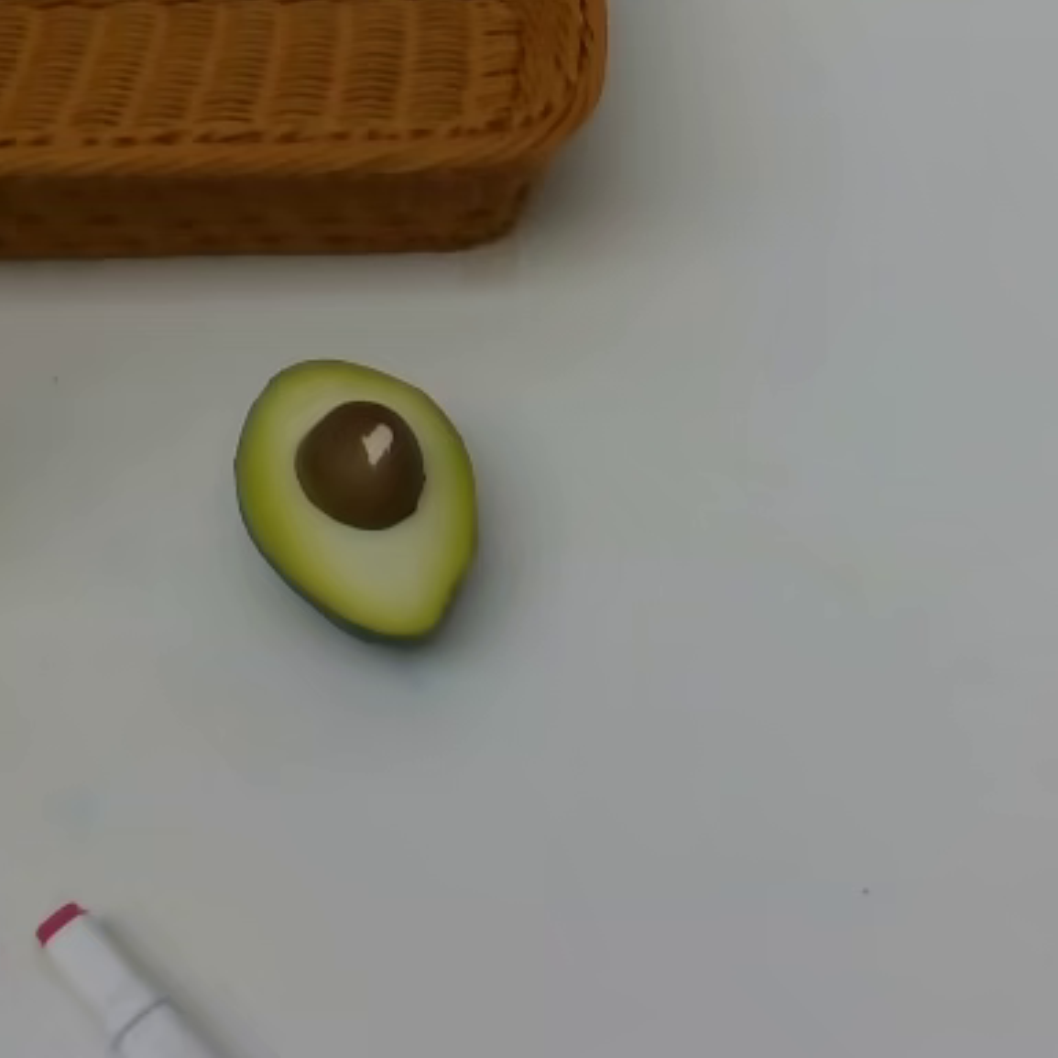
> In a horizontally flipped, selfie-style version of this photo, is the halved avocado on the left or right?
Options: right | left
right
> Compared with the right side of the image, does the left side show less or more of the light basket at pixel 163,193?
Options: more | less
more
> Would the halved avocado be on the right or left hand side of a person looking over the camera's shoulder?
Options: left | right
left
